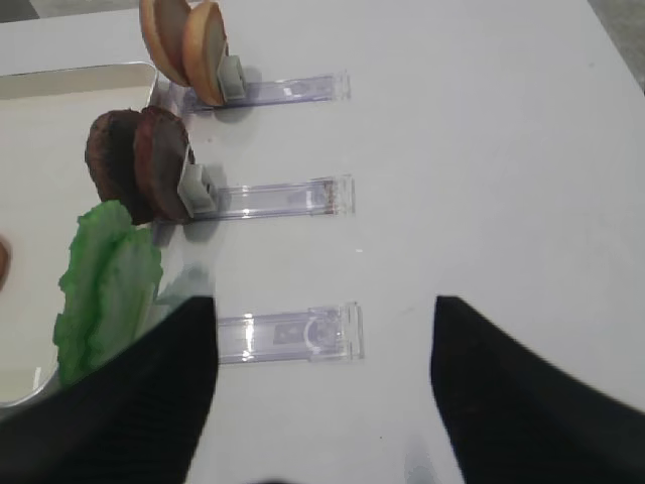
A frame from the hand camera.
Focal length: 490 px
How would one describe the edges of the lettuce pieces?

Wavy and ruffled

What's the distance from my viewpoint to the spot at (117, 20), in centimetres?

64.0 cm

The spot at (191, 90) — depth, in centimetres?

53.2 cm

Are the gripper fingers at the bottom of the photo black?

Yes, they are black.

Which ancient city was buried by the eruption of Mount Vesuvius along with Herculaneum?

Pompeii

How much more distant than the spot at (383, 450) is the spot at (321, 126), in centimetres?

17.9 cm

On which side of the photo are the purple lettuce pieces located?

The lettuce is green, on the left.

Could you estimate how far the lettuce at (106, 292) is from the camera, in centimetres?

26.6 cm

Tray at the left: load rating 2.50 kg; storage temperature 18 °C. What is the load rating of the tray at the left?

The load rating of the tray is 2.50 kg.

